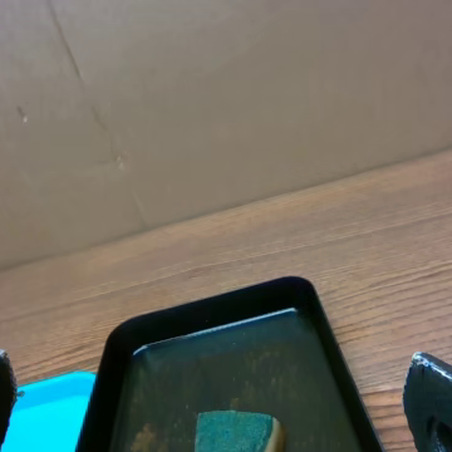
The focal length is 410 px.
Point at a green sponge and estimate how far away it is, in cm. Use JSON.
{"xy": [231, 431], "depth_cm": 25.9}
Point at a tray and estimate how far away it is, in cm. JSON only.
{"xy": [237, 350], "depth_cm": 35.3}
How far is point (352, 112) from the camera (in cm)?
55.9
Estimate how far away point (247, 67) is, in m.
0.534
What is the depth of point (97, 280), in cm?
56.0
